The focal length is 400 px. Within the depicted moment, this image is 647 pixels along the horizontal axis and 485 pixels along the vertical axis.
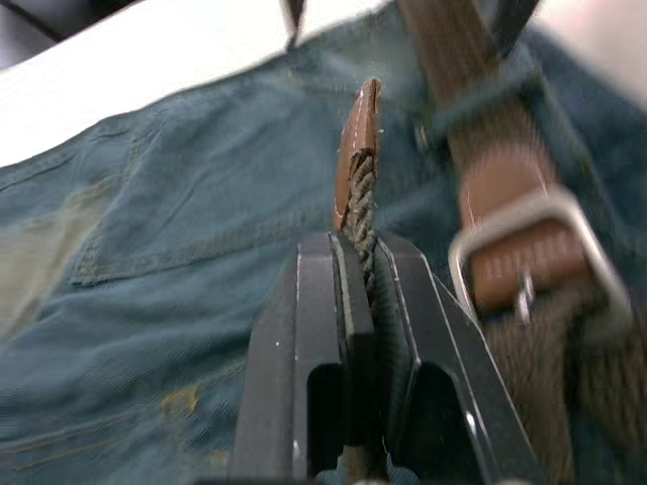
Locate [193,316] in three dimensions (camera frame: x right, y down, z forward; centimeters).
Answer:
(-5.5, 3.3, 17.3)

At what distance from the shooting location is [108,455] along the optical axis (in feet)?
0.490

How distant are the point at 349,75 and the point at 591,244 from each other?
18.9 centimetres

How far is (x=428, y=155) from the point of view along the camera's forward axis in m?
0.175

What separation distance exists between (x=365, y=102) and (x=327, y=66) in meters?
0.186

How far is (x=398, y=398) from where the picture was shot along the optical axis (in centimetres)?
6.1

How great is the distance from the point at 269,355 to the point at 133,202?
22.5 cm

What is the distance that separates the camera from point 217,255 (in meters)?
0.200

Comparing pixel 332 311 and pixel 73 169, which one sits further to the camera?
pixel 73 169

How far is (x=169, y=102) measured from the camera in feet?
1.045

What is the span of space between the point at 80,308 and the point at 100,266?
3.1cm

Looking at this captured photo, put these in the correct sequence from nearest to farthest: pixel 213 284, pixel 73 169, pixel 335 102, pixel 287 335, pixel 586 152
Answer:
pixel 287 335 < pixel 586 152 < pixel 213 284 < pixel 335 102 < pixel 73 169

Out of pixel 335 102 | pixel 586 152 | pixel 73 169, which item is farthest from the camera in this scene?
pixel 73 169

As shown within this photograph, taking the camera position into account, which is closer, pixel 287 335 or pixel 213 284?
pixel 287 335

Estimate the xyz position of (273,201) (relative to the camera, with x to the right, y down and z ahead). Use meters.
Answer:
(-0.025, -0.021, 0.210)

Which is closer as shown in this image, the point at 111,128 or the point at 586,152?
the point at 586,152

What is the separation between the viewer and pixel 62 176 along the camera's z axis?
1.068 ft

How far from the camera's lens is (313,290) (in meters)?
0.066

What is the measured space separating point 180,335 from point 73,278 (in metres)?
0.104

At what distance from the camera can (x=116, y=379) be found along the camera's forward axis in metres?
0.166

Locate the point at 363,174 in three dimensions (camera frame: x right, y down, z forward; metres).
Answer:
(0.010, -0.016, 0.091)

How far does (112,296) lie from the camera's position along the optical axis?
201mm

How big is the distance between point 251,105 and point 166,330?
17.5 cm
